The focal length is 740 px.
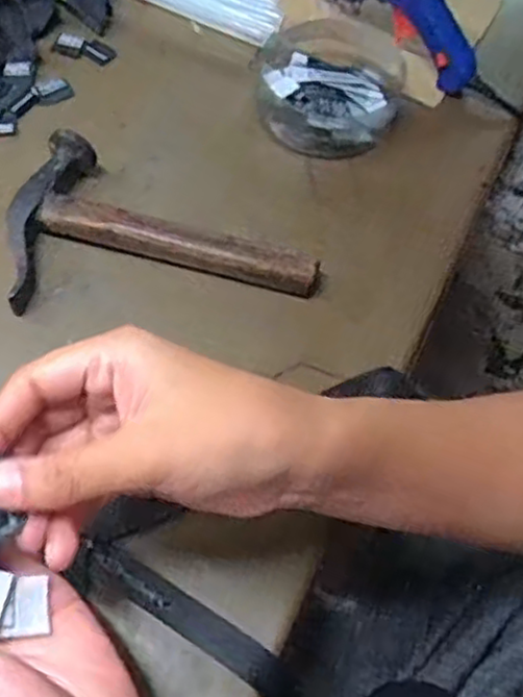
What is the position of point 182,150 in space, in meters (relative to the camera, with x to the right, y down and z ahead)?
(-0.054, -0.137, 0.499)

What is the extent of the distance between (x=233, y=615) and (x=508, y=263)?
1.573ft

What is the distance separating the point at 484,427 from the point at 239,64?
34.9cm

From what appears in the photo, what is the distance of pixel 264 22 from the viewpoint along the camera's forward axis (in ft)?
1.742

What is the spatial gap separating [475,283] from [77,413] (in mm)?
555

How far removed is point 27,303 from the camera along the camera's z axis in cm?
41.9

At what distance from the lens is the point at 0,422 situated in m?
0.259

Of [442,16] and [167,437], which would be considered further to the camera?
[442,16]

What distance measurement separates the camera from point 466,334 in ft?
2.693

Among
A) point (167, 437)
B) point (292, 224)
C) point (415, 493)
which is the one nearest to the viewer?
point (167, 437)

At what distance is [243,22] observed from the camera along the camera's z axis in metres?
0.538

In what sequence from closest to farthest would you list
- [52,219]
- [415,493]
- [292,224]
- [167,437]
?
[167,437] → [415,493] → [52,219] → [292,224]

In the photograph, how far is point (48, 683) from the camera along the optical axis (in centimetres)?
23.8

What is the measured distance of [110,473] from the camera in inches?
9.83

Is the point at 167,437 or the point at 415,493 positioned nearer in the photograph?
the point at 167,437

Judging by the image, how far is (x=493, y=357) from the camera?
2.737 ft

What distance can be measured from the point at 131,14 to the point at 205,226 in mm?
213

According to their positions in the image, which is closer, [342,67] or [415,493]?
[415,493]

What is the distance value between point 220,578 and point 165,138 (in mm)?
292

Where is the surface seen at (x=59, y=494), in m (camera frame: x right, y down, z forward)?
(-0.068, 0.049, 0.249)

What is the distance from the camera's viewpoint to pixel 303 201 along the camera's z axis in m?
0.489

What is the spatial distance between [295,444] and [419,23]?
37.5 cm

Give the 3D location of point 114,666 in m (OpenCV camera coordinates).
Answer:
(-0.052, 0.110, 0.267)
